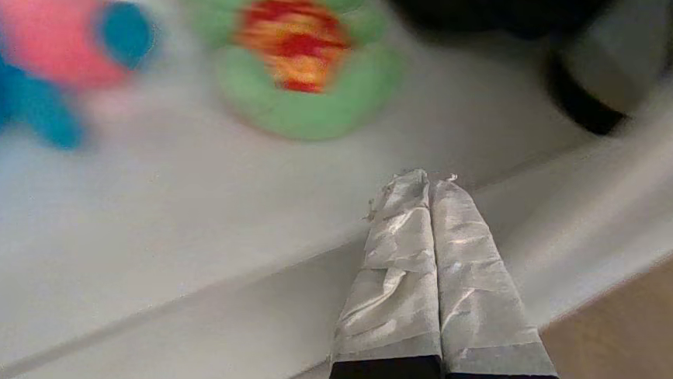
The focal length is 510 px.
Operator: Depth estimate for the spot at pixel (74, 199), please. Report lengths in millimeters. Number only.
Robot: 322
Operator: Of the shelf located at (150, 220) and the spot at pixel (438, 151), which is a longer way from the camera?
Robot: spot at pixel (438, 151)
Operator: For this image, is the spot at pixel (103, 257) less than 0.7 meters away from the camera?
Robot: Yes.
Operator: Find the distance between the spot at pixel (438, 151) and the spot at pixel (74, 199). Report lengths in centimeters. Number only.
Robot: 24.5
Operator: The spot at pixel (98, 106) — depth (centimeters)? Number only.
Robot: 36.2
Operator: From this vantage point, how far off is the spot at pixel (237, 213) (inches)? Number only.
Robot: 13.0
